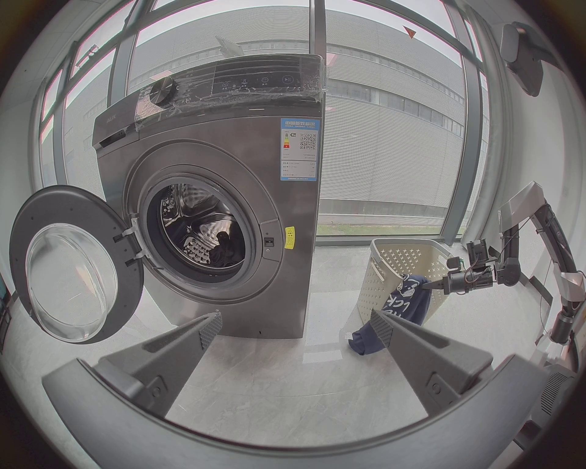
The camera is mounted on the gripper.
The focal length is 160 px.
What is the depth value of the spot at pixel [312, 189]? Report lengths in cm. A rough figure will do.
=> It's roughly 29 cm from the lens.
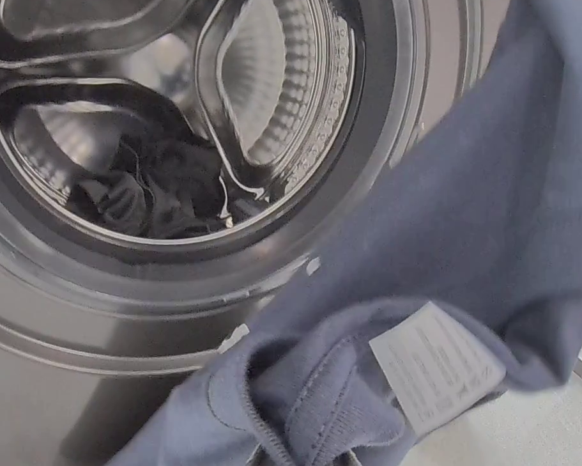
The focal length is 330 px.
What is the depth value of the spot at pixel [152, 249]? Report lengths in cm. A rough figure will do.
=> It's roughly 28 cm from the lens.
